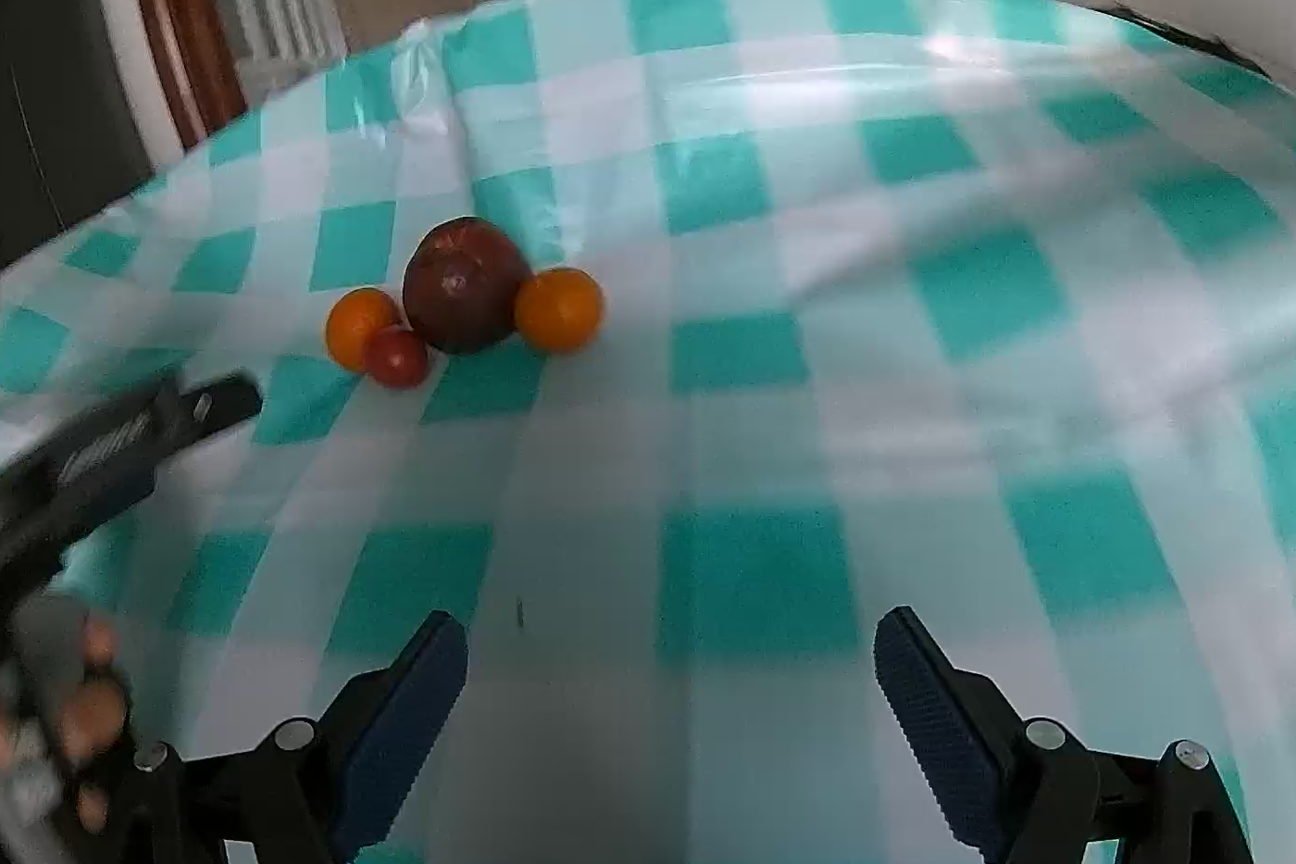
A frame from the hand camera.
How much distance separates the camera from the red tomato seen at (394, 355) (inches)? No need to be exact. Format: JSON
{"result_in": 9}

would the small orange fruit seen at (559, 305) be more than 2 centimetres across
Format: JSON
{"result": true}

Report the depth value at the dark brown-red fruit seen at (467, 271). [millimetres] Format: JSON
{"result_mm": 235}

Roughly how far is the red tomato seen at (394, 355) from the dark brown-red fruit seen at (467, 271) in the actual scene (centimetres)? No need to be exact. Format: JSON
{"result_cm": 5}

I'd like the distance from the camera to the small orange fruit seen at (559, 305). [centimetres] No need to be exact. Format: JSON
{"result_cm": 23}

